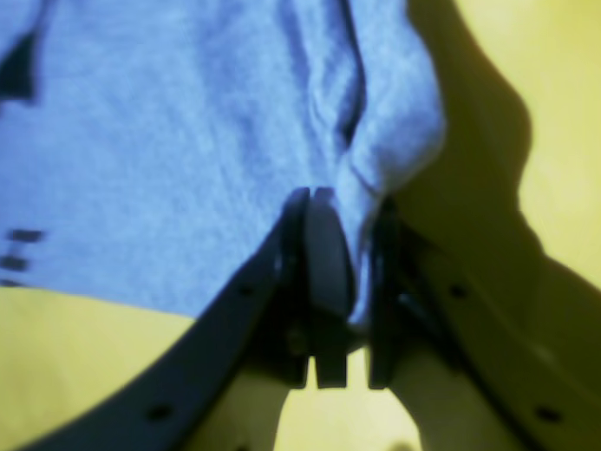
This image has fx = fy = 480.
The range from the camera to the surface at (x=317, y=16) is 0.123 meters.
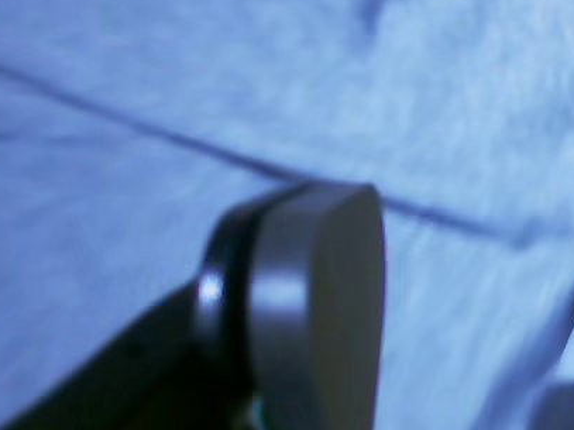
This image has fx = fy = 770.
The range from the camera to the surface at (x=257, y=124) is 0.272 meters.
